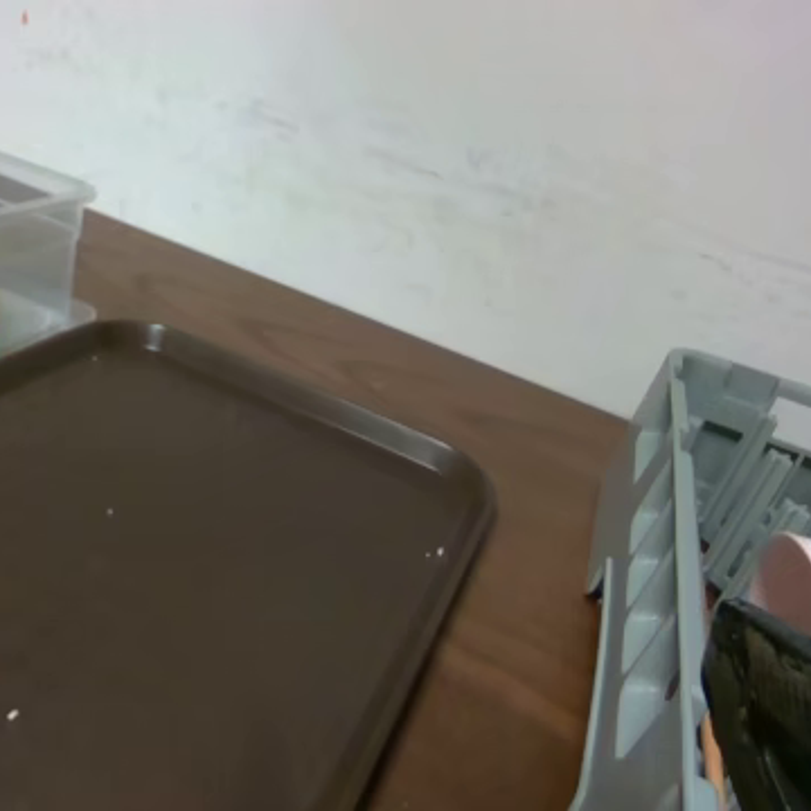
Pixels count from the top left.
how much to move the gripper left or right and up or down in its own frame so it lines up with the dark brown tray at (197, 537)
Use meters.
0.067 meters left; 0.141 meters down
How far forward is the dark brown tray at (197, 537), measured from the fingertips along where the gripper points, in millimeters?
~231 millimeters
